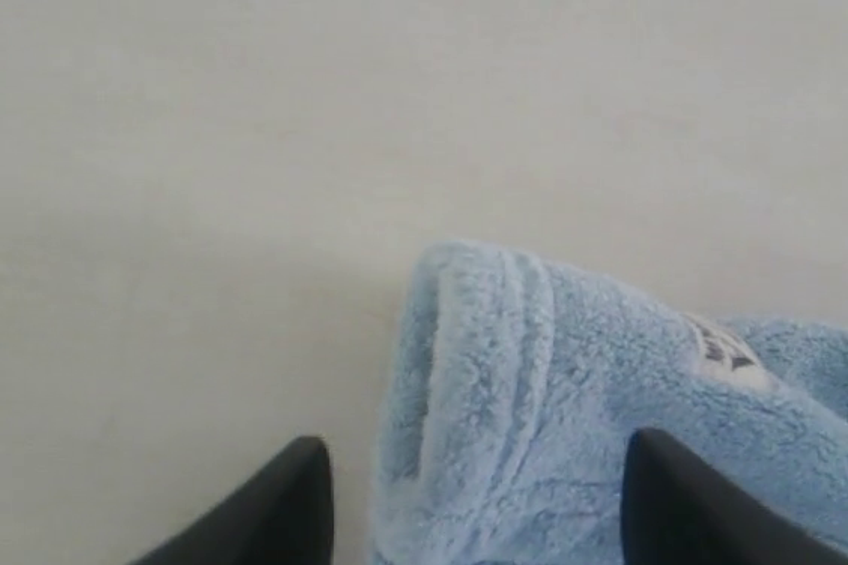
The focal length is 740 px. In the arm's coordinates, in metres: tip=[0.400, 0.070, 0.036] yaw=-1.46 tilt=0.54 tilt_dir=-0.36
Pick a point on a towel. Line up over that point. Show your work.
Towel: at (511, 508)
Where the gripper would land: (468, 509)
Error right in the image ≈ 0.011 m
Error up in the image ≈ -0.001 m
Image right, in the arm's axes = (cos(yaw), sin(yaw)) = (cos(-1.46), sin(-1.46)) = (0.111, -0.994)
Image up, in the arm's axes = (-sin(yaw), cos(yaw)) = (0.994, 0.111)
Move = error right × image right + error up × image up = 0.011 × (0.111, -0.994) + (-0.001) × (0.994, 0.111) = (0.000, -0.011) m
New position = tip + move = (0.400, 0.070) + (0.000, -0.011) = (0.400, 0.059) m
Length of the move = √(0.000² + (-0.011)²) = 0.011 m
Lined up already (within 0.02 m)? 0.011 < 0.02, so yes
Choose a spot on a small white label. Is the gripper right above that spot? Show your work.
Small white label: at (723, 352)
Where the gripper would land: (468, 509)
Error right in the image ≈ 0.053 m
Error up in the image ≈ 0.029 m
Image right, in the arm's axes = (cos(yaw), sin(yaw)) = (cos(-1.46), sin(-1.46)) = (0.111, -0.994)
Image up, in the arm's axes = (-sin(yaw), cos(yaw)) = (0.994, 0.111)
Move = error right × image right + error up × image up = 0.053 × (0.111, -0.994) + 0.029 × (0.994, 0.111) = (0.035, -0.049) m
New position = tip + move = (0.400, 0.070) + (0.035, -0.049) = (0.435, 0.021) m
Length of the move = √(0.035² + (-0.049)²) = 0.060 m
Lined up (within 0.02 m)? 0.060 ≥ 0.02, so no
